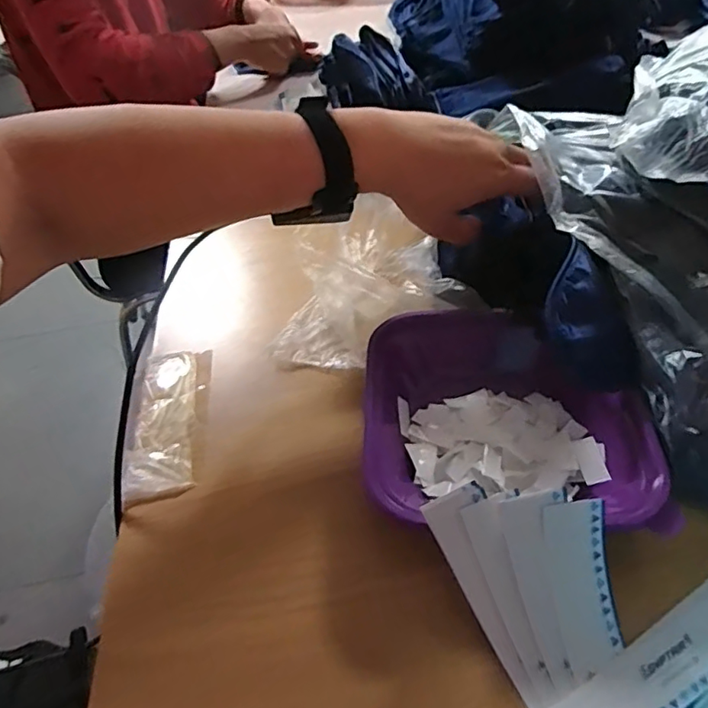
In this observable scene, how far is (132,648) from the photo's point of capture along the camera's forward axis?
323 millimetres

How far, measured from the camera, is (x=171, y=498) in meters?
0.388

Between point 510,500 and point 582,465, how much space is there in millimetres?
92

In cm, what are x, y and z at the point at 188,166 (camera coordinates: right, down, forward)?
(-10.6, -12.0, 35.4)

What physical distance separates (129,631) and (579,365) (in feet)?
1.208

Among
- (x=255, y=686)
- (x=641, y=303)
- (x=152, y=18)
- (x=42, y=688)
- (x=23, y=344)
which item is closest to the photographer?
(x=255, y=686)

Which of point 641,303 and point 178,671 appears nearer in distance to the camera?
point 178,671

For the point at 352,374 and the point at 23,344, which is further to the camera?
the point at 23,344

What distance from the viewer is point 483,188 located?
44.4 cm

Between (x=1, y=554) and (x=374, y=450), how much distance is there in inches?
46.50

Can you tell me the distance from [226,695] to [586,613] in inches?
8.00

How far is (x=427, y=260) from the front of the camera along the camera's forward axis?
0.529 m

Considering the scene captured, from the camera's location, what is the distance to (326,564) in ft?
1.143

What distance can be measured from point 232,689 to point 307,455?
15.2cm

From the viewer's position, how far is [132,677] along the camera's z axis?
1.021ft

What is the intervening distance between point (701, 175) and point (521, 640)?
0.298 meters

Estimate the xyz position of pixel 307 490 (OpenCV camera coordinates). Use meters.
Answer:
(-0.033, 0.095, 0.385)

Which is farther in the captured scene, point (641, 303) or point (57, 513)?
point (57, 513)

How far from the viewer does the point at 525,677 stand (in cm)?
29.4

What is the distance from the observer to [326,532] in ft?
1.190

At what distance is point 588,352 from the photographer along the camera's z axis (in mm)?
445

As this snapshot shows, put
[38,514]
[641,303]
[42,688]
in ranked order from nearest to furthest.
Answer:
1. [641,303]
2. [42,688]
3. [38,514]

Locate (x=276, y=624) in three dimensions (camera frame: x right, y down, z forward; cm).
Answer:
(-4.6, 16.0, 32.7)
